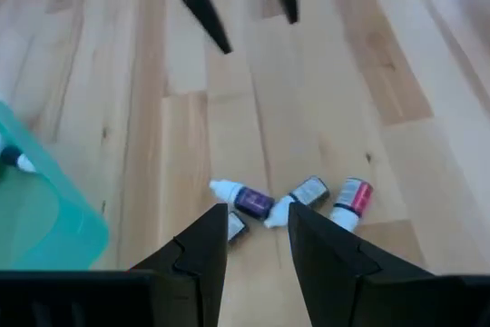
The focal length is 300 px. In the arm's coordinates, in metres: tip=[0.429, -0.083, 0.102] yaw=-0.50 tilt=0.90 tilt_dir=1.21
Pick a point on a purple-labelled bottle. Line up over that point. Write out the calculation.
Purple-labelled bottle: at (243, 197)
Spot straight below the gripper: (276, 272)
Error right in the image: about -0.018 m
Error up in the image: about 0.047 m
Image right, in the arm's axes = (cos(yaw), sin(yaw)) = (cos(-0.50), sin(-0.50)) = (0.878, -0.479)
Image up, in the arm's axes = (-sin(yaw), cos(yaw)) = (0.479, 0.878)
Move = error right * image right + error up * image up = -0.018 * (0.878, -0.479) + 0.047 * (0.479, 0.878) = (0.007, 0.050) m
Target = tip + move = (0.429, -0.083) + (0.007, 0.050) = (0.436, -0.033) m
Distance to move = sqrt(0.007^2 + 0.050^2) = 0.050 m
Lined up already (within 0.02 m)? 0.050 >= 0.02, so no
